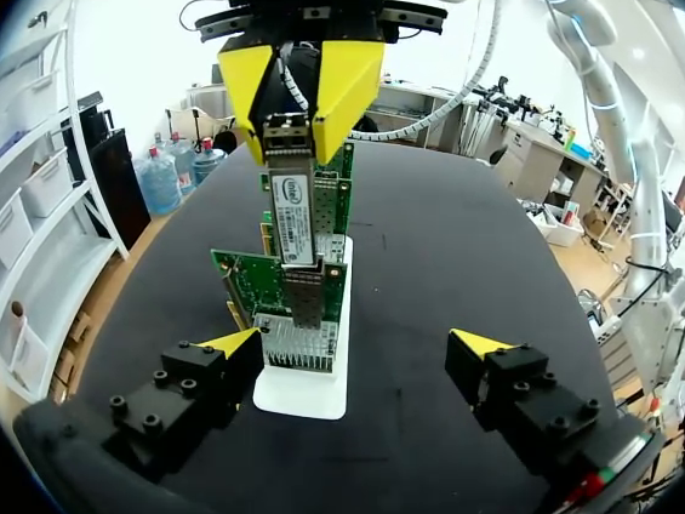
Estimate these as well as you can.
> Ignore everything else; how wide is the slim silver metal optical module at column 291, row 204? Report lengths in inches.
0.6
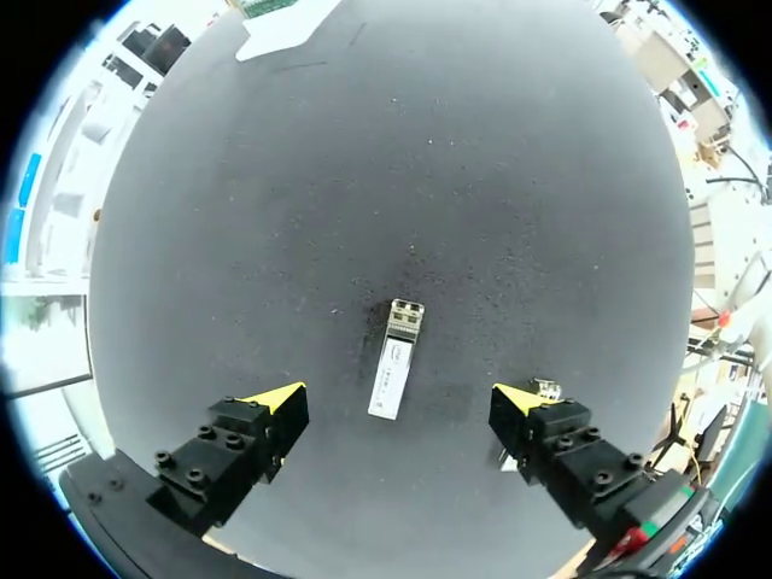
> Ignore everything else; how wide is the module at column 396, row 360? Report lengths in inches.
0.5
